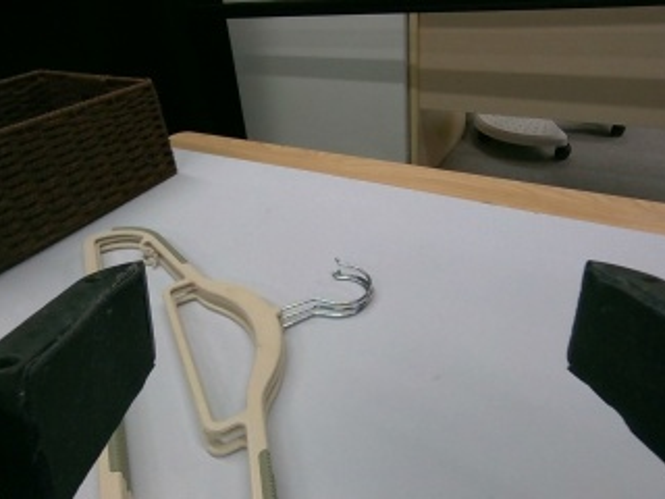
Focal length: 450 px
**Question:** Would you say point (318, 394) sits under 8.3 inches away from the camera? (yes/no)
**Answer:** No.

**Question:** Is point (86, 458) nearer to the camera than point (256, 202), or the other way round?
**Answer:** Point (86, 458).

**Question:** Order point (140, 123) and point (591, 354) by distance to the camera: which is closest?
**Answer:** Point (591, 354).

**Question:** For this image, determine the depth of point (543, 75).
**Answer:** 51.6 inches.

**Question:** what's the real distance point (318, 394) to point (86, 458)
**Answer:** 8.8 inches.

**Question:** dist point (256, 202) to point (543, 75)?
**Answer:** 45.5 inches.

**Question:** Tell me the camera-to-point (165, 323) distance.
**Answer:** 13.8 inches.

